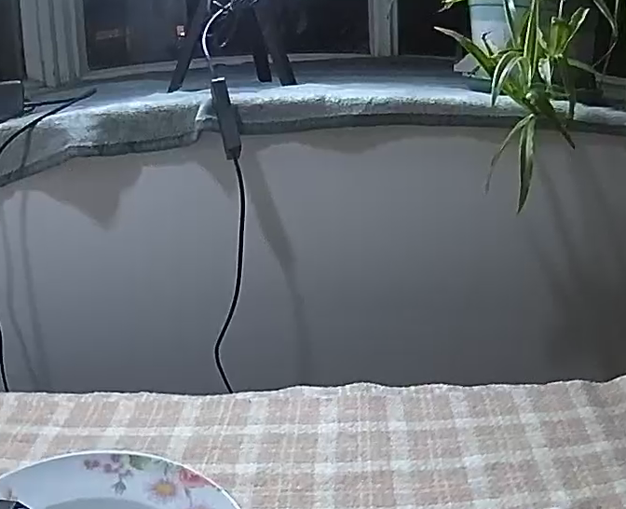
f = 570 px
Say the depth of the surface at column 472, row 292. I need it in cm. 55.5 cm
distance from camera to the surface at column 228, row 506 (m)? 0.262 m
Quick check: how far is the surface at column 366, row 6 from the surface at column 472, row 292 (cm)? 87.2 cm
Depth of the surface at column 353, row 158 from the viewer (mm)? 507 mm
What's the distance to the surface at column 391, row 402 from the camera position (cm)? 39.7 cm
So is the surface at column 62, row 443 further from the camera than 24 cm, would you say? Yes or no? Yes
